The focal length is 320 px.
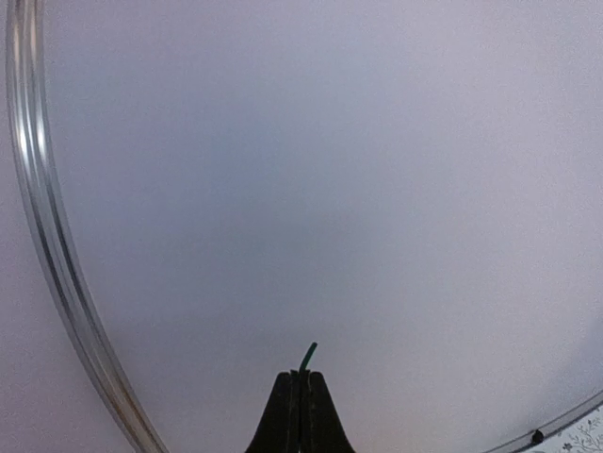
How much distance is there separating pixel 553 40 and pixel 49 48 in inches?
21.77

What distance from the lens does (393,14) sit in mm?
243

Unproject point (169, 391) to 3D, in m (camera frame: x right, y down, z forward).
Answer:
(-0.156, 0.203, 0.330)

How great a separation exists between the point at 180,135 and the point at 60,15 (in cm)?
20.4

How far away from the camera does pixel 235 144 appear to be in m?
0.27

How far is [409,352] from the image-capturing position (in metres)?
0.33

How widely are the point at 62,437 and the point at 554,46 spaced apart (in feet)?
2.23

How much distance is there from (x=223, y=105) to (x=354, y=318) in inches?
9.40

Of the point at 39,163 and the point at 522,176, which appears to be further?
the point at 522,176

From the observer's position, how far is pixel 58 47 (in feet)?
0.76

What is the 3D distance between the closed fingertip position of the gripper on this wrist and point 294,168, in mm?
207

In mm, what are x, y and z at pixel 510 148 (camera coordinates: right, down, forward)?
(219, -76, 278)

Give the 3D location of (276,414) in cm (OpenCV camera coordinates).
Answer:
(-0.5, 4.6, 6.8)

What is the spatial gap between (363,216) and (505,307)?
0.724ft

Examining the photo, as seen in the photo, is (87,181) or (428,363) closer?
(87,181)

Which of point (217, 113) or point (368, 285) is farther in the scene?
point (368, 285)

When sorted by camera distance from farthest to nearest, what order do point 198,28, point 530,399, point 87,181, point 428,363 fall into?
1. point 530,399
2. point 428,363
3. point 87,181
4. point 198,28

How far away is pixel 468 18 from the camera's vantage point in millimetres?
243

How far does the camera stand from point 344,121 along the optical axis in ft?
0.88

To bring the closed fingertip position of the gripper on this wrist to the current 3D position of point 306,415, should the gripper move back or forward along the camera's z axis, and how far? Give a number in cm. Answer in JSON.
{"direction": "back", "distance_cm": 2.2}

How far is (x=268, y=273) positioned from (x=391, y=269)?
11.9 centimetres

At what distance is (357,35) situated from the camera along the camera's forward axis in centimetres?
24.8

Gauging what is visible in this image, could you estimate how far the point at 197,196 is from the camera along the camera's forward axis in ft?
0.91

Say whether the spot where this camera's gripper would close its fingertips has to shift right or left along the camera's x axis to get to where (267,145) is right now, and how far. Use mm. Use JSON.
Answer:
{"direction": "left", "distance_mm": 27}

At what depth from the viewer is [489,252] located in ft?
1.00

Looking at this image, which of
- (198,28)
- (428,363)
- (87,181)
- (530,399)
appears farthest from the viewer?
(530,399)

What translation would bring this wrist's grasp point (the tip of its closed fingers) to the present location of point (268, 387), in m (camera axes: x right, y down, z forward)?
(-0.035, 0.135, 0.238)
